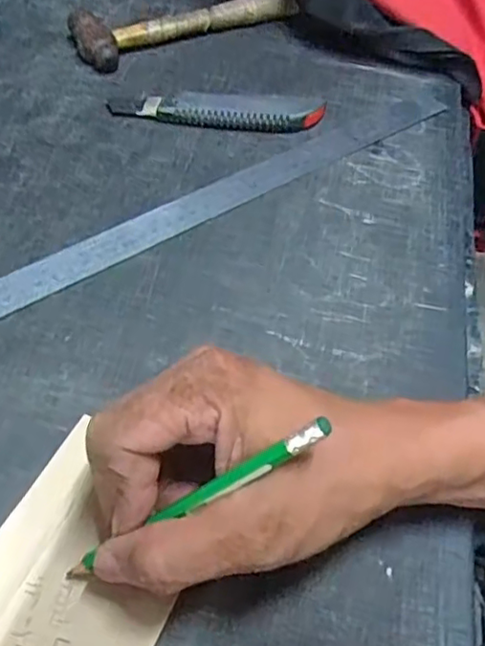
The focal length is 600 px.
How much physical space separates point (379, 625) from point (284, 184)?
0.278m

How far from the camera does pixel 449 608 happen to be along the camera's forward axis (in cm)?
26.2

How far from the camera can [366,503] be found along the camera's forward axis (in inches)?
9.15

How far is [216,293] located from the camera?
35.7 centimetres

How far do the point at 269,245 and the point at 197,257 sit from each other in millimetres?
48

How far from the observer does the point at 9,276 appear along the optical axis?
0.361 meters

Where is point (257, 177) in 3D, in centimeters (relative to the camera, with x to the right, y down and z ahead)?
(1.1, -10.4, 42.3)

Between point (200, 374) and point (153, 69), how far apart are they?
37.0 cm

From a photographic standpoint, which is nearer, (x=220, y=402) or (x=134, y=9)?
(x=220, y=402)

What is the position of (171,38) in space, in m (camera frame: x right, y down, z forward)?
(-0.064, -0.257, 0.530)

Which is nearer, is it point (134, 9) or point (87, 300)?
point (87, 300)

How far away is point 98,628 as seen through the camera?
0.248m

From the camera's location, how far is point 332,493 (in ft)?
0.740

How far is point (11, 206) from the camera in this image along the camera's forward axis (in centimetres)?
40.1

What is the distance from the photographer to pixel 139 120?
0.458m

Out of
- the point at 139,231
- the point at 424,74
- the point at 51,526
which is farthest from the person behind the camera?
the point at 424,74

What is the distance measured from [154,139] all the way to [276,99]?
105 mm

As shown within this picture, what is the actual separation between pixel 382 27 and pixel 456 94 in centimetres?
8.7

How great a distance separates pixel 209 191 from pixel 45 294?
0.132 metres

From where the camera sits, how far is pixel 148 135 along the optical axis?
44.8 cm

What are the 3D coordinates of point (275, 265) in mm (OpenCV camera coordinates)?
(21, -37, 379)

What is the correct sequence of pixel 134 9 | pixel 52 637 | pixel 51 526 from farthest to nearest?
pixel 134 9 → pixel 51 526 → pixel 52 637

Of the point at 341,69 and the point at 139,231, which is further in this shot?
the point at 341,69
